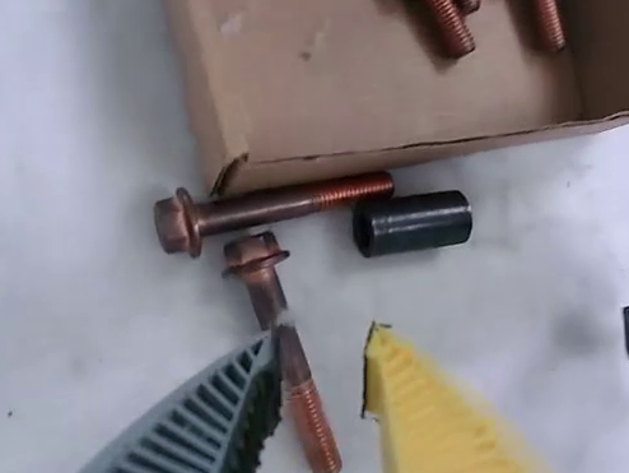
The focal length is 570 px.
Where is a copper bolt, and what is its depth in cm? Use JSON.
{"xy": [254, 255], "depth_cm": 16.8}
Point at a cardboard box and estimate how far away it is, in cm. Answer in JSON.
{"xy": [316, 77], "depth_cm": 19.3}
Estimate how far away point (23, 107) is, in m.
0.166
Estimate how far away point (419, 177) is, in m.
0.204
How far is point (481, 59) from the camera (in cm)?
21.5
